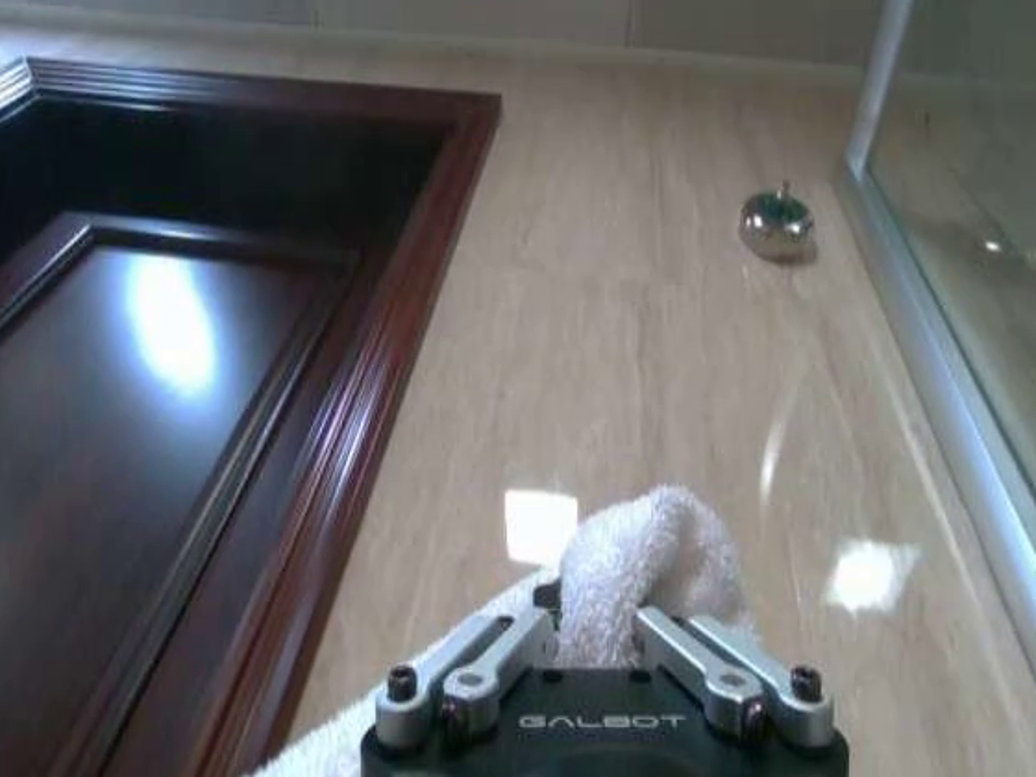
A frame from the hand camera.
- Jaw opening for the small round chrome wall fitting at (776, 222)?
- Around 3.5 inches, I'd say.
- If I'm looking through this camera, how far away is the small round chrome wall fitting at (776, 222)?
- It's roughly 28.5 inches from the lens.
